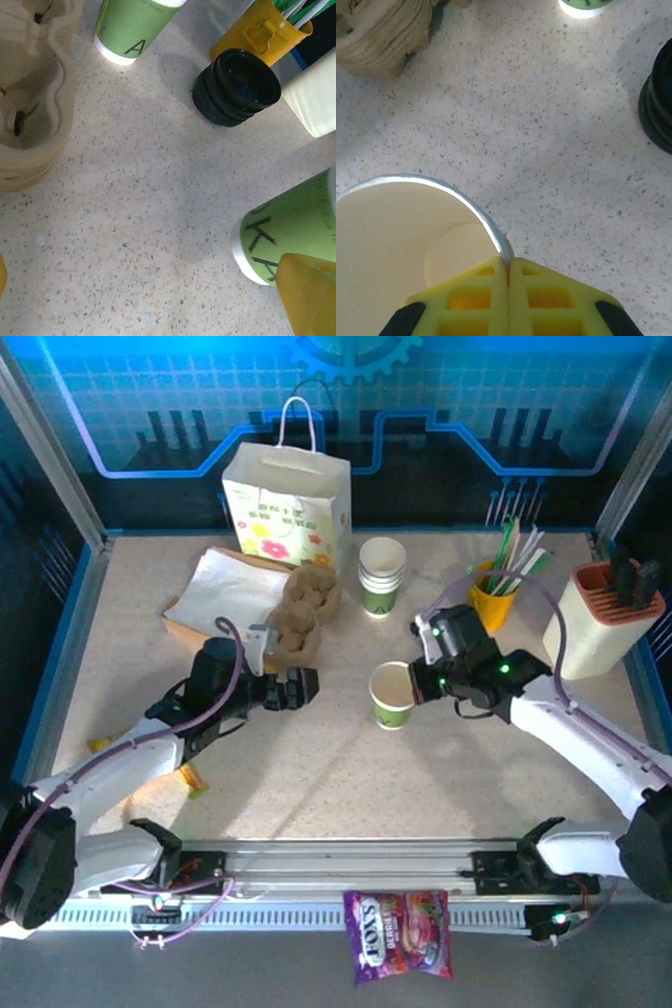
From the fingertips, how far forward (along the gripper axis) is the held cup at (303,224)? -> The approach depth from the fingertips to the held cup at (303,224) is about 7.1 centimeters.
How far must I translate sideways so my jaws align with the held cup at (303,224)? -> The lateral move that lines the hand up with the held cup at (303,224) is 10.4 centimeters right.
